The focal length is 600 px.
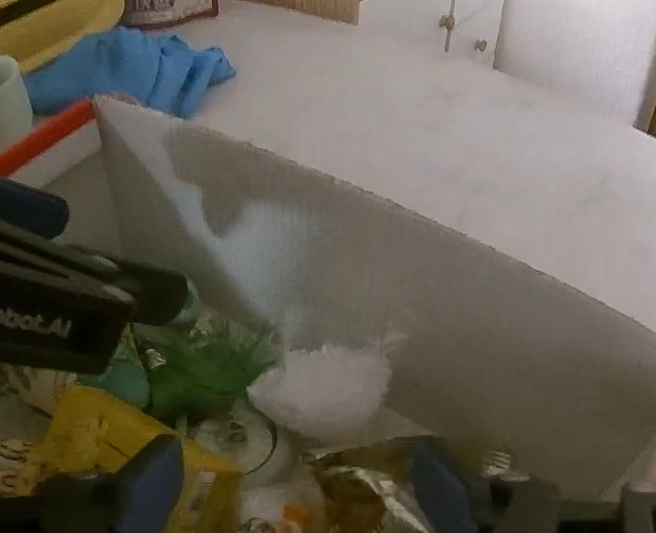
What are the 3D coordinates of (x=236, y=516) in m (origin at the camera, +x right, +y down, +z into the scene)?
(-0.030, 0.083, 0.187)

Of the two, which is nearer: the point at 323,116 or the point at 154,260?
the point at 154,260

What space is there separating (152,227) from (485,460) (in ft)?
0.632

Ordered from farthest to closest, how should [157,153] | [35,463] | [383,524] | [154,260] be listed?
1. [154,260]
2. [157,153]
3. [35,463]
4. [383,524]

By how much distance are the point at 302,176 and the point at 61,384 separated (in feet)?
0.438

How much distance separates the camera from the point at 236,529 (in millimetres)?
182

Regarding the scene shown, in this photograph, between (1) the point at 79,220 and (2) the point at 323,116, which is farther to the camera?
(2) the point at 323,116

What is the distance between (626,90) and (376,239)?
102.5cm

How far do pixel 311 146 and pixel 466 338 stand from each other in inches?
9.40

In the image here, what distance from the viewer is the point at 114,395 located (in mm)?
232

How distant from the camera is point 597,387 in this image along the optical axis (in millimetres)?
188

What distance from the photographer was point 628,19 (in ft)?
3.045

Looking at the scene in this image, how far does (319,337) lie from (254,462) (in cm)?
6.4

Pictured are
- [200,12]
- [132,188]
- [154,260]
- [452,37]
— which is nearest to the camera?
[132,188]

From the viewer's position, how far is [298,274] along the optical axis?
251mm

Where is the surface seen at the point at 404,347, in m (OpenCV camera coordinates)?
(0.031, 0.032, 0.238)

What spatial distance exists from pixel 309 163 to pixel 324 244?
183mm

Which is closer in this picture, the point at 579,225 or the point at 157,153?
the point at 157,153

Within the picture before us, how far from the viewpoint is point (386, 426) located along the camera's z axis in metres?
0.260

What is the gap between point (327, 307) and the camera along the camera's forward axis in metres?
0.253

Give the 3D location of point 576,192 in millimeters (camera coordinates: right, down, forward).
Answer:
(171, -52, 389)

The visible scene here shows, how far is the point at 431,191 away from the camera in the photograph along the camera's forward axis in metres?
0.385

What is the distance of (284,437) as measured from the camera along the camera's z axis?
24.4 centimetres
